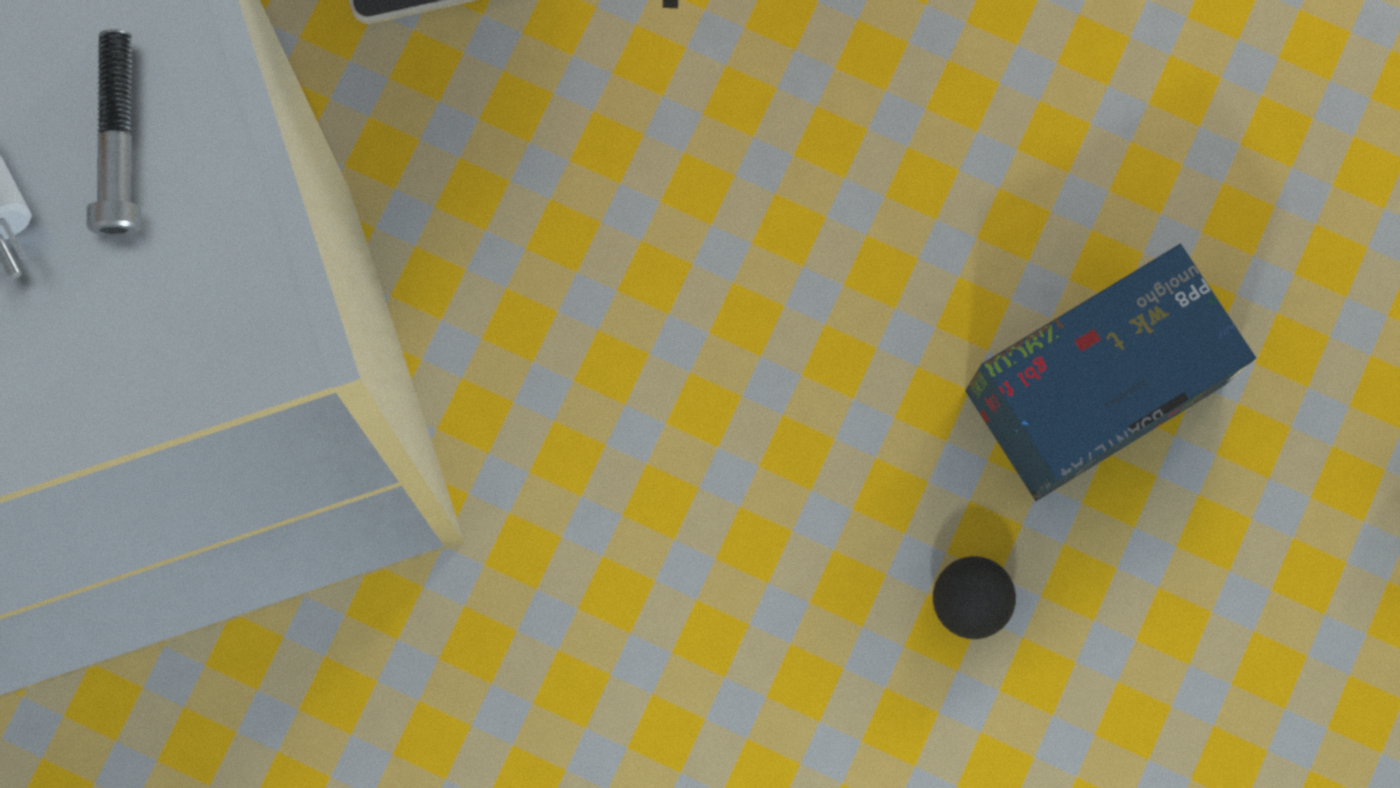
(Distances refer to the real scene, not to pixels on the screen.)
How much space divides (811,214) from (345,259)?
0.369m

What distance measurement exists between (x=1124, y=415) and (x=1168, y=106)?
0.669ft

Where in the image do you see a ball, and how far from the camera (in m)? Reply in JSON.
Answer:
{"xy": [974, 597], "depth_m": 1.280}

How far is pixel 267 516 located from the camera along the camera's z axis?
43.09 inches

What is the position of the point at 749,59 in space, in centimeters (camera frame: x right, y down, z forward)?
(2.7, -18.2, 137.6)

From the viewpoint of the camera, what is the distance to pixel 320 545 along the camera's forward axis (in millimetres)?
1314

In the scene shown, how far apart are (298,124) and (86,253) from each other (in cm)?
17.3

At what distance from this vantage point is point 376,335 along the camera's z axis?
1.110 m

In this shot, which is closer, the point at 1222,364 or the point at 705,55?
the point at 1222,364

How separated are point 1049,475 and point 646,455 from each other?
215mm

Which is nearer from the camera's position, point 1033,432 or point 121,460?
point 121,460

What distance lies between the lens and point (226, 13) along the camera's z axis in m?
0.905

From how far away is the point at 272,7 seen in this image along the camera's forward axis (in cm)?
137.8

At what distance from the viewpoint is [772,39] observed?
4.522 feet

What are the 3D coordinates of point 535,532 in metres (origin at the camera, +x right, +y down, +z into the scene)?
(-0.086, 0.073, 1.327)

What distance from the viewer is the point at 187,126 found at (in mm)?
897

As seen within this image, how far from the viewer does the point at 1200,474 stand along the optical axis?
133.7cm

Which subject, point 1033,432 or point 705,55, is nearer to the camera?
point 1033,432
